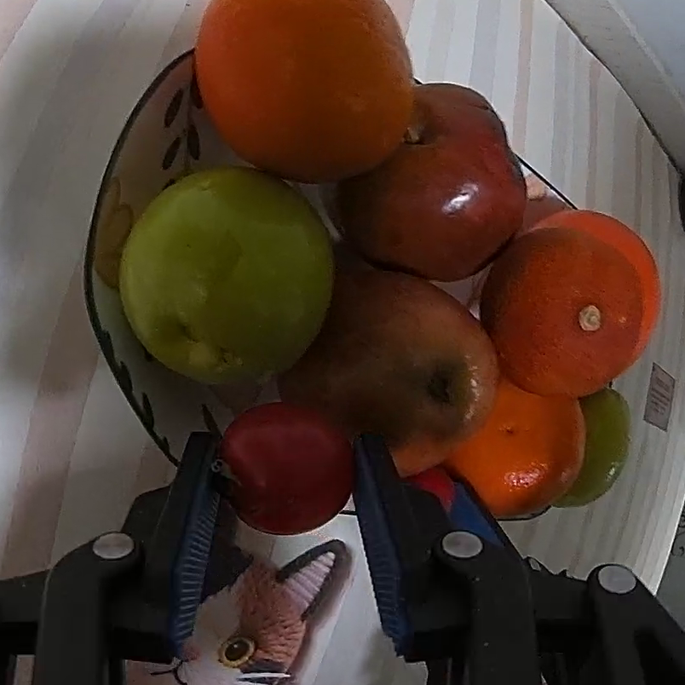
What is the depth value of the patterned plate located at (106, 243), in inches? A rough figure will do.
=> 5
Determine whether the green fruit located at (225, 273) is wider than 0.93 inches.
=> yes
Let's figure out how wide the small red fruit located at (289, 469) is. (Unit: inches) A rough figure will do.
=> 1
depth from camera for the dark red apple located at (436, 183)
(Unit: inches) A rough figure will do.
=> 6
